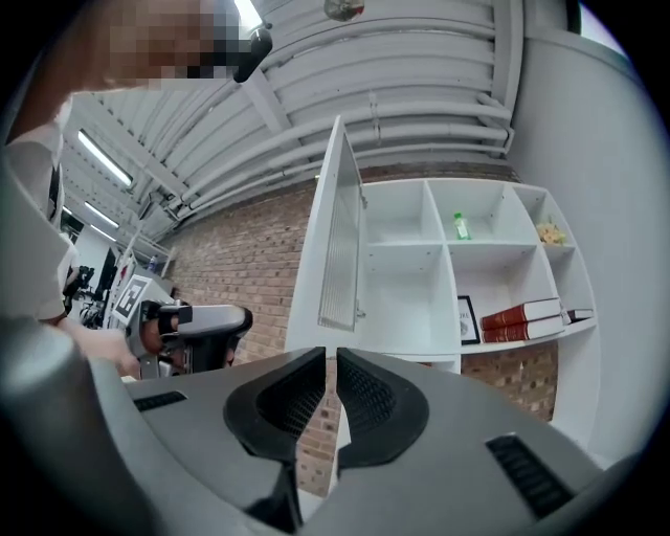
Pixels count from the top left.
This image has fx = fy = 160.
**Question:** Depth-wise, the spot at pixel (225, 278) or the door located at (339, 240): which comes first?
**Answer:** the door located at (339, 240)

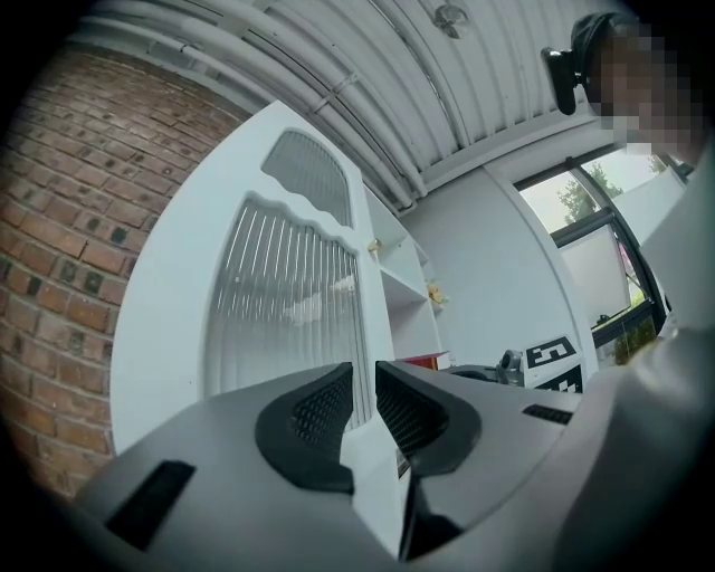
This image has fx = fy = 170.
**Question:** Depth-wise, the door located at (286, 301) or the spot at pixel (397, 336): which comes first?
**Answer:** the door located at (286, 301)

